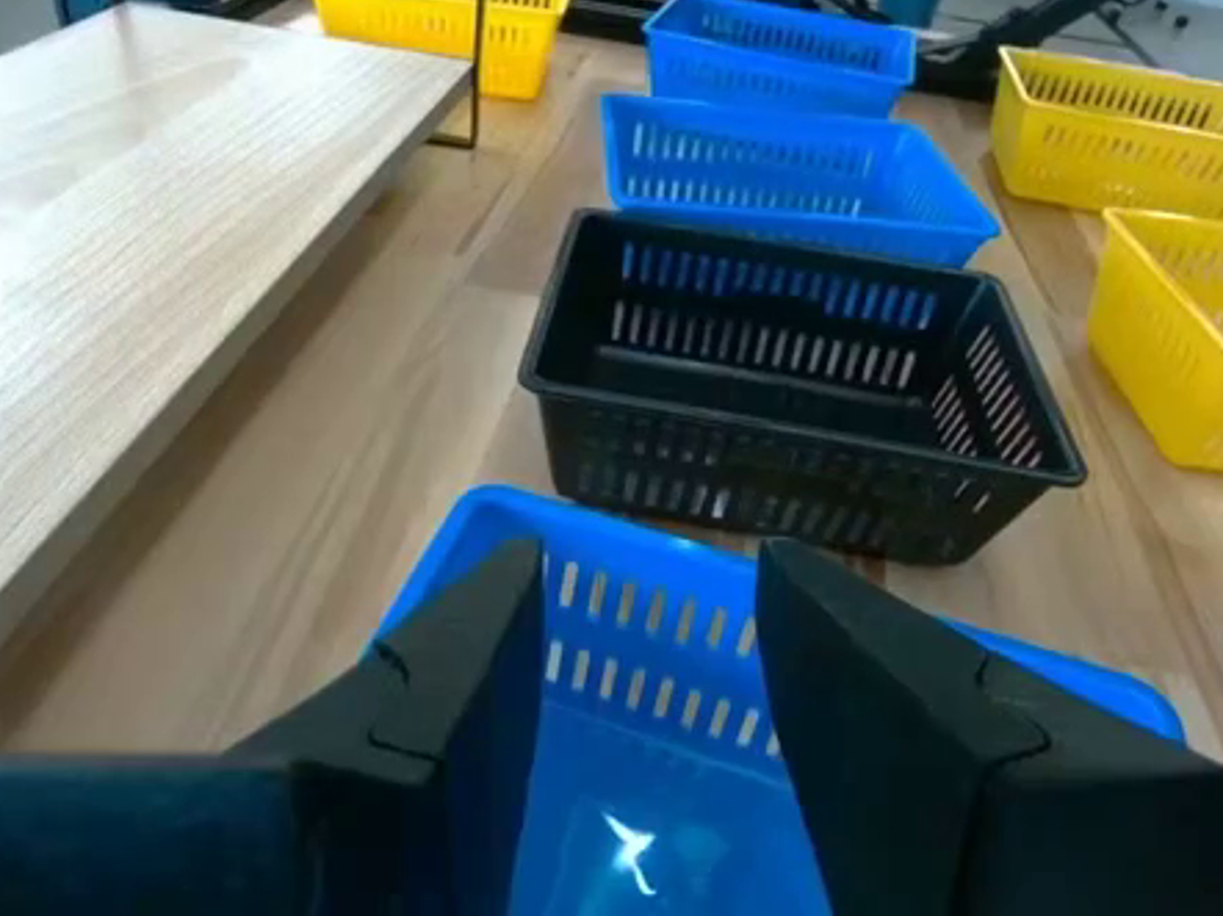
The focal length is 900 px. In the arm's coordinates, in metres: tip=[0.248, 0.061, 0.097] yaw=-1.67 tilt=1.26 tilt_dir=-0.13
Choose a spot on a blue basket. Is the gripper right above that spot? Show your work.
Blue basket: at (659, 748)
Going straight down, the gripper lands: below the image
Offset right in the image ≈ 0.020 m
Offset up in the image ≈ 0.052 m
Image right, in the arm's axes = (cos(yaw), sin(yaw)) = (cos(-1.67), sin(-1.67)) = (-0.099, -0.995)
Image up, in the arm's axes = (-sin(yaw), cos(yaw)) = (0.995, -0.099)
Move = offset right × image right + offset up × image up = 0.020 × (-0.099, -0.995) + 0.052 × (0.995, -0.099) = (0.050, -0.025) m
New position = tip + move = (0.248, 0.061) + (0.050, -0.025) = (0.298, 0.036) m
Distance to move = √(0.050² + (-0.025)²) = 0.056 m
Lined up (within 0.02 m)? 0.056 ≥ 0.02, so no
